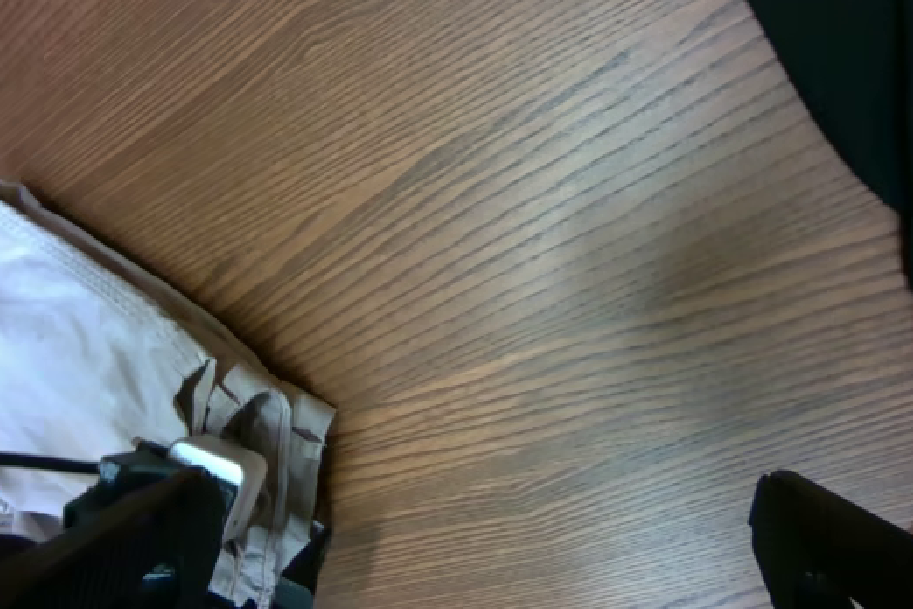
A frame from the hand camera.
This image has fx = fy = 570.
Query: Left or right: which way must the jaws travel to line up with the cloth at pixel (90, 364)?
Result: left
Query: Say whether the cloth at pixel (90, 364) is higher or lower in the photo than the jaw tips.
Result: higher
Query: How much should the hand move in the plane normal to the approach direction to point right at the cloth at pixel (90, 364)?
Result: 23.9 cm to the left and 10.8 cm down
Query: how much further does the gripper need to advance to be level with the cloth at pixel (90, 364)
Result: approximately 21.4 cm
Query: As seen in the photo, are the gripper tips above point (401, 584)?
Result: yes
